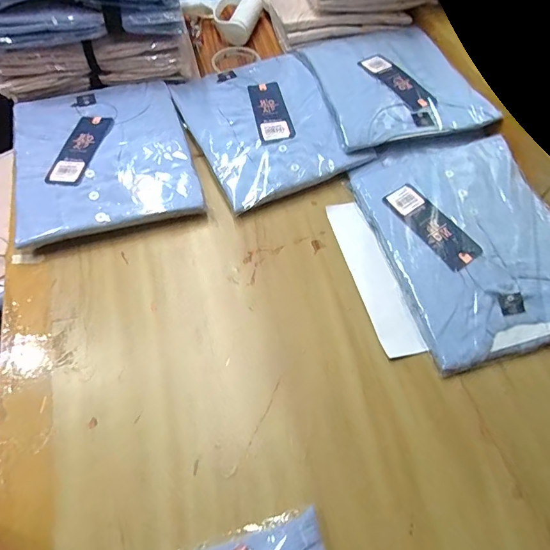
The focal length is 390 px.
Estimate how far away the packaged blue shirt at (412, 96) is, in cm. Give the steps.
Endpoints: (297, 52), (501, 118)
Actual span ≈ 30.6 cm
Span in the image = √((501 - 297)² + (118 - 52)²) = 214 px
Distance from the camera = focal length · actual span / span in the image = 390 · 30.6 / 214 = 55.8 cm
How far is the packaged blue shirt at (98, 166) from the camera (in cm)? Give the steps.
Endpoints: (14, 180), (187, 143)
Actual span ≈ 23.0 cm
Span in the image = √((187 - 14)² + (180 - 143)²) = 177 px
Distance from the camera = focal length · actual span / span in the image = 390 · 23.0 / 177 = 50.7 cm
